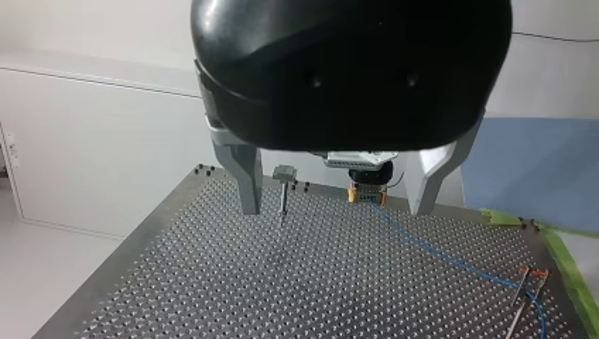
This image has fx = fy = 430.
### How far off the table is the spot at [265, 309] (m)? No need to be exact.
0.00 metres

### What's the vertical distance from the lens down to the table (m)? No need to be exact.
0.50 metres

